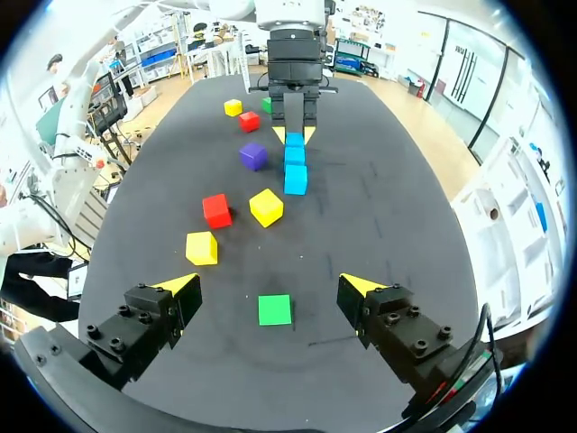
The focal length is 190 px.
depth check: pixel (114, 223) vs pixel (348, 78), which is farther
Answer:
Pixel (348, 78)
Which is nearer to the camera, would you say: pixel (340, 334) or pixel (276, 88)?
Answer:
Pixel (340, 334)
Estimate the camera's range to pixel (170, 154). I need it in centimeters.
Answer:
Approximately 33.1 cm
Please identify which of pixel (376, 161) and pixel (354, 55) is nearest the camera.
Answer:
Pixel (376, 161)
